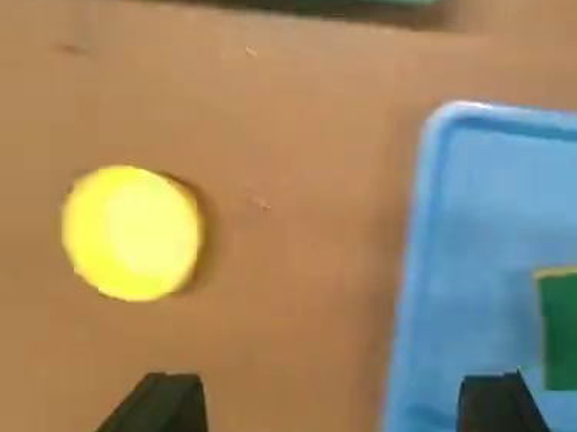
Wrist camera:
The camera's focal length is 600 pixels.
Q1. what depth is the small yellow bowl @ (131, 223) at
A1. 54cm

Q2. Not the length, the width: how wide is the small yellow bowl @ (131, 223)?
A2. 12cm

